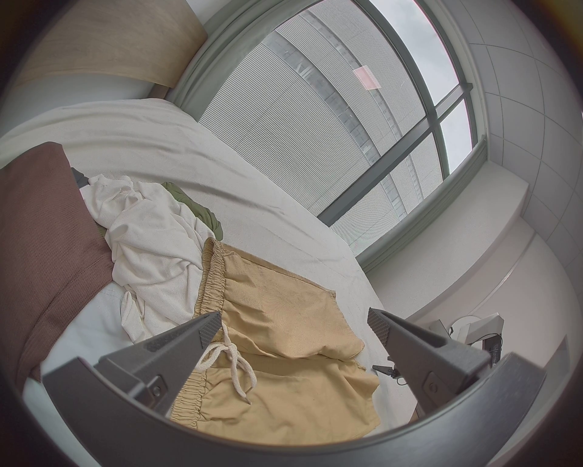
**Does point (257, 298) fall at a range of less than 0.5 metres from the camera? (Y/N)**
Y

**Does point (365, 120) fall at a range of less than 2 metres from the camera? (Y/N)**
Y

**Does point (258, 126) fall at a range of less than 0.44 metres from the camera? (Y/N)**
N

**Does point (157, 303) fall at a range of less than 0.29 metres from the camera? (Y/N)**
Y

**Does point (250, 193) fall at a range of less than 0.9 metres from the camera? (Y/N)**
Y

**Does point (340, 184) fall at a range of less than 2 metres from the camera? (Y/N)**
Y

